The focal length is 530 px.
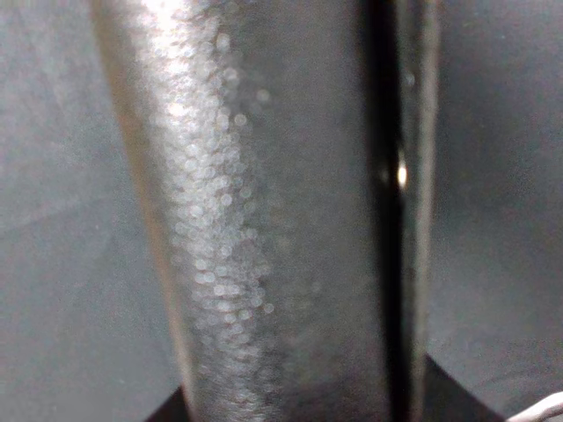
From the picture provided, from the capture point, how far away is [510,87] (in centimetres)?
29.7

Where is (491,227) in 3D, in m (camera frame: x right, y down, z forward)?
(0.125, 0.011, 0.320)

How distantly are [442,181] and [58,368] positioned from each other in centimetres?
25.2

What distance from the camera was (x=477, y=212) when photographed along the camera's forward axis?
31.7 cm

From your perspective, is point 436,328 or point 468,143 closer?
point 468,143

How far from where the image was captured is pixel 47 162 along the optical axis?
28.6cm

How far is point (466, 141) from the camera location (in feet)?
0.996

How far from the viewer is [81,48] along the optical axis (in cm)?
27.1

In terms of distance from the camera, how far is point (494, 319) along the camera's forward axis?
1.110 ft

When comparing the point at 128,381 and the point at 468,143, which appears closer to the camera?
the point at 468,143

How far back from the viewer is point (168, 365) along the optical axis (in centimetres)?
32.9

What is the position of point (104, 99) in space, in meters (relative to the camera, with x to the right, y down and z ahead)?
(-0.091, -0.056, 0.279)

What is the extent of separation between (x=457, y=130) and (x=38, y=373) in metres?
0.283

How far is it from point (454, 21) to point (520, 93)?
0.056 m

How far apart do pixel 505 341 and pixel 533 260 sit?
5.6cm

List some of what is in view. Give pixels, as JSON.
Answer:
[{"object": "grained case", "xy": [264, 211]}]

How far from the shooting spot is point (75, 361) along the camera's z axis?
1.057ft

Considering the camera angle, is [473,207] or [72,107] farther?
[473,207]
